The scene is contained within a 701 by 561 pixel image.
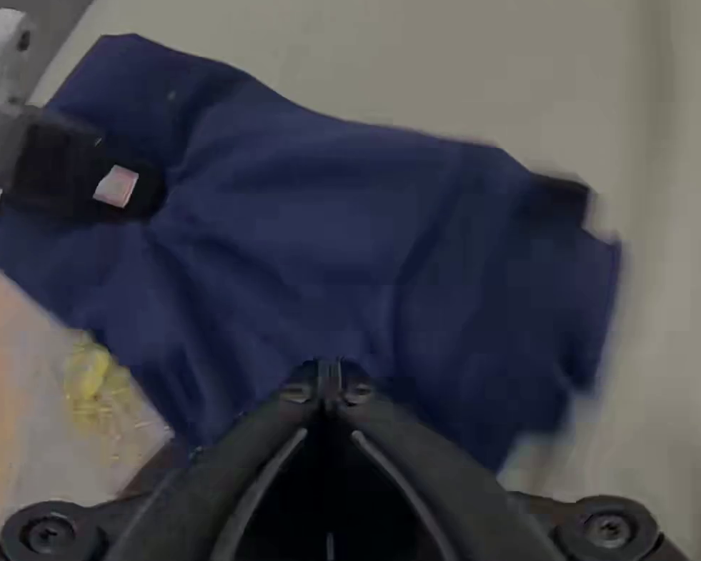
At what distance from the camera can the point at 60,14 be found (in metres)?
0.820

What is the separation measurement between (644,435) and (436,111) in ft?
0.658

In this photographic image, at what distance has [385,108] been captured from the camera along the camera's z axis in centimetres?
23.8

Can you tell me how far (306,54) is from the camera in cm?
28.6

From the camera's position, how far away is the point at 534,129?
0.189 meters

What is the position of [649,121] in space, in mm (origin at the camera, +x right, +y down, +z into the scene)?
(153, -70, 159)

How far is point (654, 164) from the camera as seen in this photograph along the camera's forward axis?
0.155 meters

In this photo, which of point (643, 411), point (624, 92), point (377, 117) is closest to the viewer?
point (643, 411)

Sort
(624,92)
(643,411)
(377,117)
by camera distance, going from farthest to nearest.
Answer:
(377,117)
(624,92)
(643,411)

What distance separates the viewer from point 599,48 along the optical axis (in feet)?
0.575

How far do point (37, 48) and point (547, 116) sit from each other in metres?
1.344

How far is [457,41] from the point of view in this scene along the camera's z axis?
0.221 meters

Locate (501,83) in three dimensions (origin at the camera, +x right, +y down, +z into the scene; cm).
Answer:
(8.8, -10.8, 20.3)

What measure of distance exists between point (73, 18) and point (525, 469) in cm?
143.2

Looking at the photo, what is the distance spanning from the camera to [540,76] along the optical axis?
0.628ft

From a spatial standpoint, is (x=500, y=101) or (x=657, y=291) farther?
(x=500, y=101)

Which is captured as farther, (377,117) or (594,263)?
(377,117)

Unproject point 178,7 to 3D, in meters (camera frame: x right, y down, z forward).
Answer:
(-0.248, -0.381, 0.452)

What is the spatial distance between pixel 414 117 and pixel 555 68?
0.089 m

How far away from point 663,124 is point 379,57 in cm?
18.6

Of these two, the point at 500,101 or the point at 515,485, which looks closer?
the point at 515,485

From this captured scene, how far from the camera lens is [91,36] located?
0.684 meters
